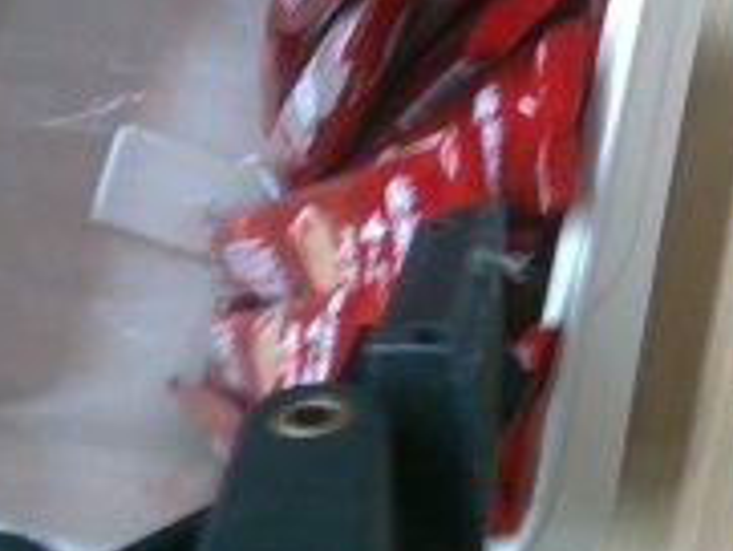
- Which of these two is further from the camera: point <220, 107>, the packets at <500, 10>?
- Point <220, 107>
- What's the straight distance from the packets at <500, 10> over to the tray wall at <645, 131>?
- Roughly 3 cm
- Not the pixel distance, the real one: how far is point <30, 34> from point <463, 241>?
- Roughly 17 cm
- What is the depth value of the tray wall at <645, 131>?
- Roughly 12 cm
- What's the range from the camera to point <196, 107>?
- Roughly 25 cm
- Point <398, 119> or point <232, 143>, which one's closer?
- Point <398, 119>
- Give the 3D distance separating point <722, 237> and point <220, 107>.
- Roughly 15 cm
